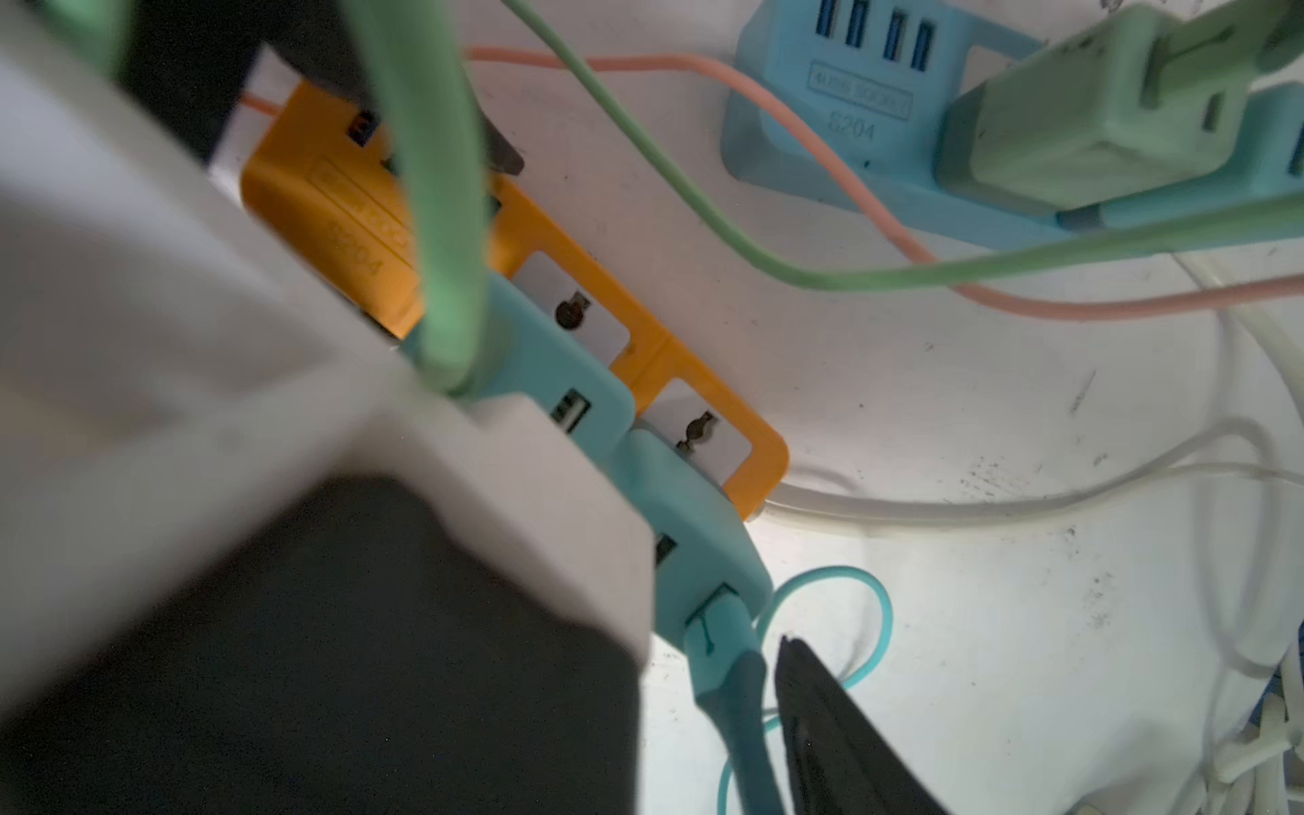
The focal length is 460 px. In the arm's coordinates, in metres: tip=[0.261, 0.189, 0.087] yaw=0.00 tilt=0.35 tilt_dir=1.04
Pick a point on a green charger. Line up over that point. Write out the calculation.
Green charger: pixel (1111, 117)
Where the gripper would land: (613, 510)
Offset right in the image ≈ 0.101 m
Offset up in the image ≈ 0.107 m
Image right, in the arm's axes = (cos(yaw), sin(yaw)) = (cos(0.00), sin(0.00)) = (1.000, 0.000)
Image up, in the arm's axes = (-sin(yaw), cos(yaw)) = (0.000, 1.000)
Move = offset right × image right + offset up × image up = 0.101 × (1.000, 0.000) + 0.107 × (0.000, 1.000) = (0.101, 0.107) m
New position = tip + move = (0.261, 0.189) + (0.101, 0.107) = (0.362, 0.296) m
Length of the move = √(0.101² + 0.107²) = 0.147 m
Lined up to begin with (within 0.02 m)? 0.147 ≥ 0.02, so no
